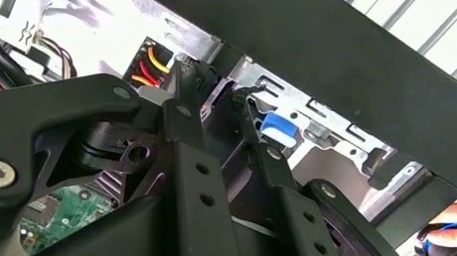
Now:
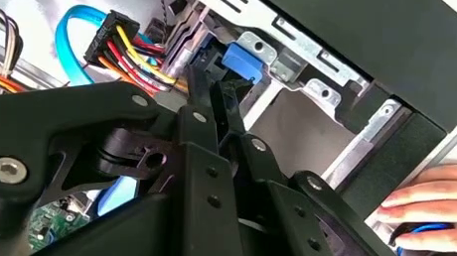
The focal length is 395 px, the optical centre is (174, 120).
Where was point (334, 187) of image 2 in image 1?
hidden
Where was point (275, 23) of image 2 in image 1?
[309, 104]
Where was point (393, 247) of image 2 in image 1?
[420, 243]
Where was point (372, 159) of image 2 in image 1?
[395, 209]
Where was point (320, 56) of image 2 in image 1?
[349, 129]
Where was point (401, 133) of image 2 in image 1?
[422, 191]
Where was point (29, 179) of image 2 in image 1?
on the gripper
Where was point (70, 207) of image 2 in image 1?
hidden
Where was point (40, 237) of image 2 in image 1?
hidden
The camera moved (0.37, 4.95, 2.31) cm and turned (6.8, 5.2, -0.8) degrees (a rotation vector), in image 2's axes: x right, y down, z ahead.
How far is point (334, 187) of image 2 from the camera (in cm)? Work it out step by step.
In image 1: hidden, so can't triangulate
Depth ~ 16.9 cm
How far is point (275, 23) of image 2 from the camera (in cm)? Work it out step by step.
In image 1: (309, 104)
Lens distortion: small
With the camera's turn undone = (309, 104) rotated by (-6.8, -5.2, 0.8) degrees = (270, 152)
Shift in y = 152 - 23 = 129 px
Pixels from centre = 152 - 120 = 32 px
Depth = (focal length * move down - pixels from centre * move ahead) / shift = (395 * 4.95 - 32 * 2.31) / 129 = (1955.25 - 73.92) / 129 = 1881.33 / 129 = 14.6 cm
